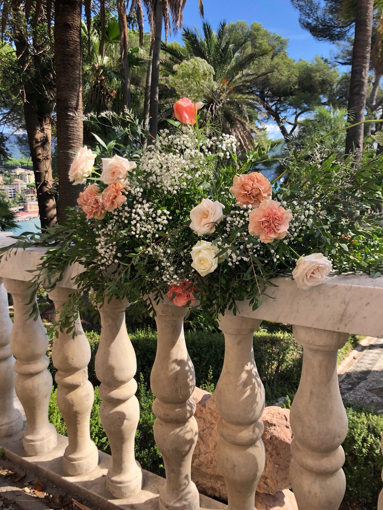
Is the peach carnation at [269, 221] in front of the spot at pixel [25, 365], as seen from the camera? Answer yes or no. yes
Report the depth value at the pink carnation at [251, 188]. 112.9 centimeters from the camera.
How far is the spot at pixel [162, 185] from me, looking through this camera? That's 117.9 centimeters.
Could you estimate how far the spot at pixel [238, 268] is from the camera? The depth is 114.4 centimeters.
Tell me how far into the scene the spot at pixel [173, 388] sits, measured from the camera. The camera is 126.2 centimeters from the spot at pixel [173, 388].
